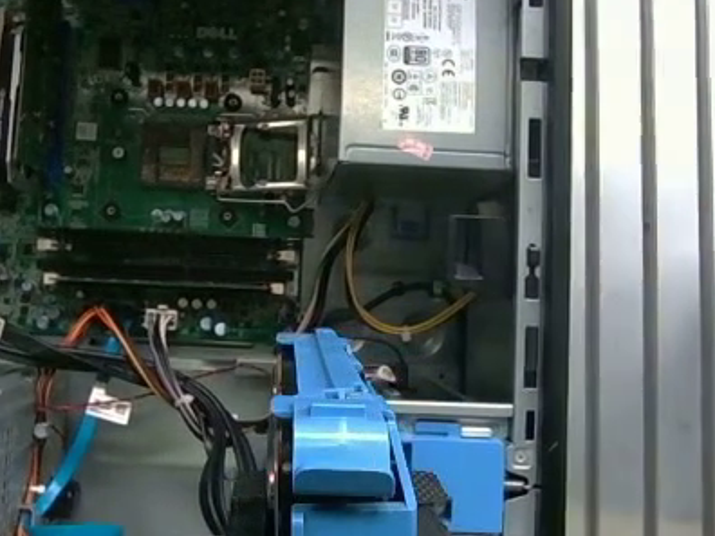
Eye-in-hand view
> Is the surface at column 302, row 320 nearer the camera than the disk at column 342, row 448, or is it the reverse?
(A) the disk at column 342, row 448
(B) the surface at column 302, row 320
A
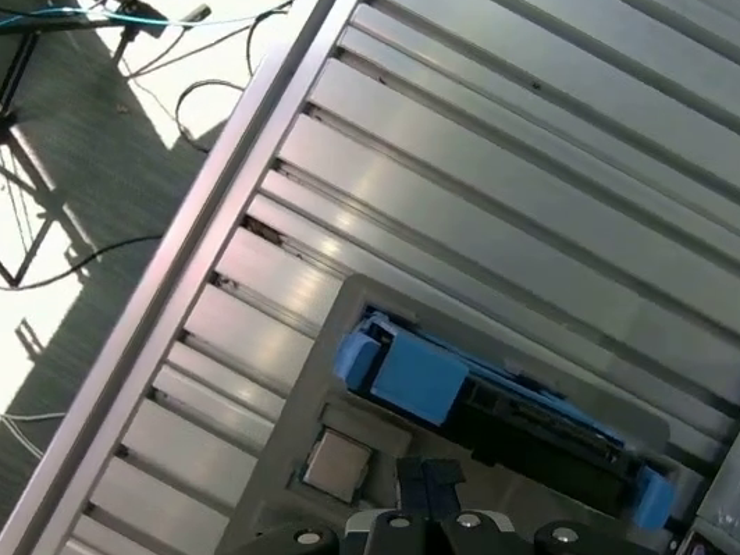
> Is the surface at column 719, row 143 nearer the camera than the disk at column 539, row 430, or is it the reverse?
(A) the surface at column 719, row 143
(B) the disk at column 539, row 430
B
